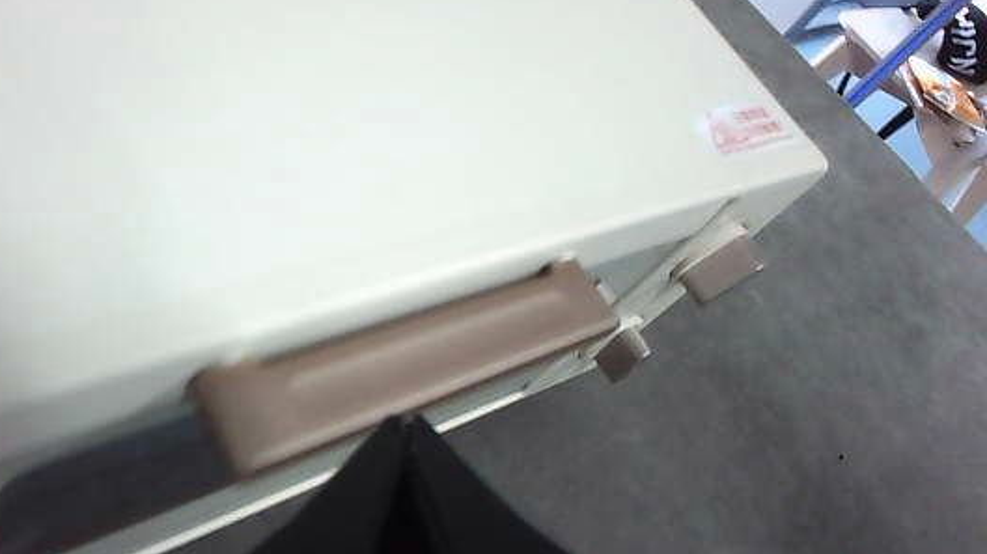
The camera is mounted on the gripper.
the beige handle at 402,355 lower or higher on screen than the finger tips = Higher.
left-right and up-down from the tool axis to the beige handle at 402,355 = Left by 0.2 centimetres, then down by 3.0 centimetres.
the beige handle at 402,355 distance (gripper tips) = 10.7 centimetres.
